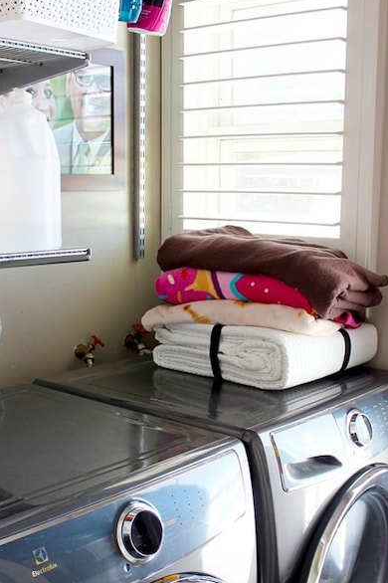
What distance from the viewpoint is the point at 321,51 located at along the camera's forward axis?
2166mm

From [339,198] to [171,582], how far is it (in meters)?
1.24

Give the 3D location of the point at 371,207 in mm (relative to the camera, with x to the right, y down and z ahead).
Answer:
(470, -221, 2101)

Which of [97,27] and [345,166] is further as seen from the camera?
[345,166]

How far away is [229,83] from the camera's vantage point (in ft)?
7.61

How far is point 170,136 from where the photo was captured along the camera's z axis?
2.42m

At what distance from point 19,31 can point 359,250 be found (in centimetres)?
110

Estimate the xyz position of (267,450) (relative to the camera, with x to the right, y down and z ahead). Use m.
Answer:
(0.14, 0.31, 1.54)

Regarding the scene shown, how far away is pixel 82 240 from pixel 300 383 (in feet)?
2.47

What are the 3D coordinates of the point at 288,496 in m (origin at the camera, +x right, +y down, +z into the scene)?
(0.19, 0.41, 1.55)

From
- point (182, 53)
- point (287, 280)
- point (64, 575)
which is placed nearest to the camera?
point (64, 575)

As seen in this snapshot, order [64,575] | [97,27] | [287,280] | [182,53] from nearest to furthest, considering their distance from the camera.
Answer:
[64,575], [97,27], [287,280], [182,53]

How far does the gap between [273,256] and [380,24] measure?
0.67 m

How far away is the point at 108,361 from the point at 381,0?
48.2 inches

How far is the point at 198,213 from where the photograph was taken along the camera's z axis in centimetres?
243

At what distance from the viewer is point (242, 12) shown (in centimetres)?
232

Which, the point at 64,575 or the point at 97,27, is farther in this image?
the point at 97,27

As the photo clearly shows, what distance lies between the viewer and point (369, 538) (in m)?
1.90

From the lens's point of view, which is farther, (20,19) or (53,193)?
(53,193)

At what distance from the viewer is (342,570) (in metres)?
1.78

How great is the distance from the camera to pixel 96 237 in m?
2.26

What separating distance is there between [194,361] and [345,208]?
0.59 meters

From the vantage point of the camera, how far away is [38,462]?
138 centimetres
